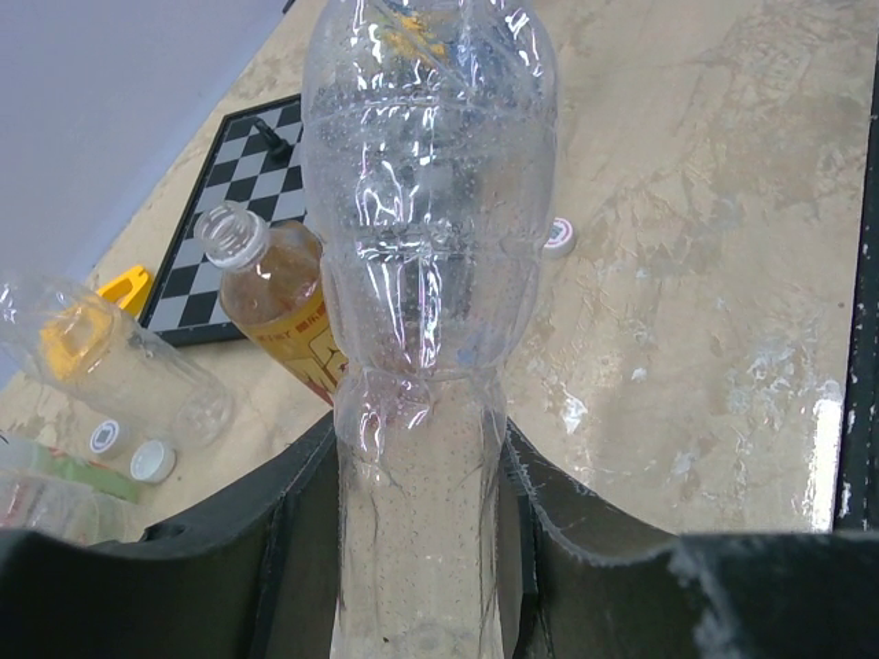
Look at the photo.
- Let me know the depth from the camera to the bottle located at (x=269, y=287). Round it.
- 26 centimetres
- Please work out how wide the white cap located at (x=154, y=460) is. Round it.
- 3 centimetres
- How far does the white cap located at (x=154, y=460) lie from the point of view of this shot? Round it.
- 41 centimetres
